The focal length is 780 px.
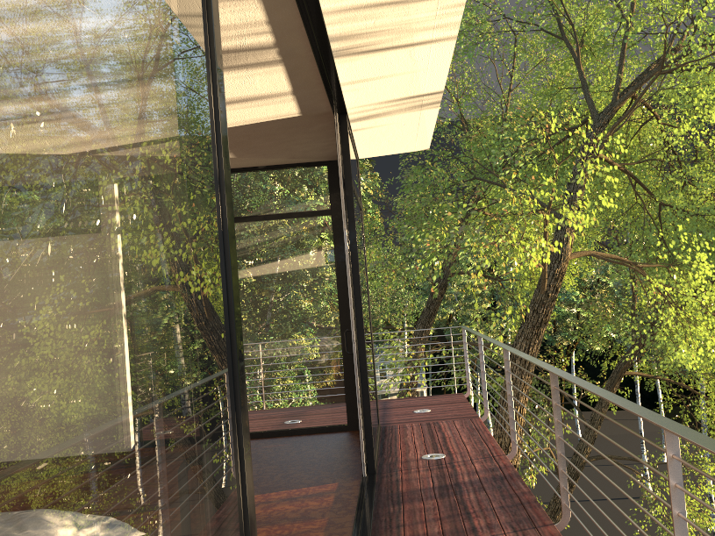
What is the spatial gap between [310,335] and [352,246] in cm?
201

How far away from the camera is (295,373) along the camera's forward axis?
23.4ft

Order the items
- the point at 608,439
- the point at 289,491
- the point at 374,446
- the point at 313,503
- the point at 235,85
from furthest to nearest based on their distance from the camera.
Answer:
1. the point at 374,446
2. the point at 289,491
3. the point at 313,503
4. the point at 235,85
5. the point at 608,439

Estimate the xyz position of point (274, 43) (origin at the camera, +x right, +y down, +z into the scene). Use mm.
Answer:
(-399, -1083, 3744)

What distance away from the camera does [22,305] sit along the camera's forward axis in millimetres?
480

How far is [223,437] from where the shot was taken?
972mm

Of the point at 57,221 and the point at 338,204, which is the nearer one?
the point at 57,221

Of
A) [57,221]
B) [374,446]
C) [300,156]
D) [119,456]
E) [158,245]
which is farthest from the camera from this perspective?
[300,156]

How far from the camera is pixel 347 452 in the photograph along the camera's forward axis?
20.1 feet

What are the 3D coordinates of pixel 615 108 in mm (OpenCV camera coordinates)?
(4097, -2535, 12083)

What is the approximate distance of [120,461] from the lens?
62 cm

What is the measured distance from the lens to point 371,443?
528 cm

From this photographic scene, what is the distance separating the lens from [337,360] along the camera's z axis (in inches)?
281

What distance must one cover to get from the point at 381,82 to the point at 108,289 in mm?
4443

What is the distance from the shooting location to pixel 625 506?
131 ft

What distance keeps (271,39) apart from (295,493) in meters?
2.83

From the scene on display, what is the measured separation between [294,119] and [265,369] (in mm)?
2715

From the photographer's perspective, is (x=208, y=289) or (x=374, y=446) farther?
(x=374, y=446)

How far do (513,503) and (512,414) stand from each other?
4.29ft

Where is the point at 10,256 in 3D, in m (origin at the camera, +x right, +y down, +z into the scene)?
(-0.20, -0.01, 0.47)

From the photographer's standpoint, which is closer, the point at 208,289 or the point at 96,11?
the point at 96,11

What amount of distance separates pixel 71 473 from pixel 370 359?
580cm

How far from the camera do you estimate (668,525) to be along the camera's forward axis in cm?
1424
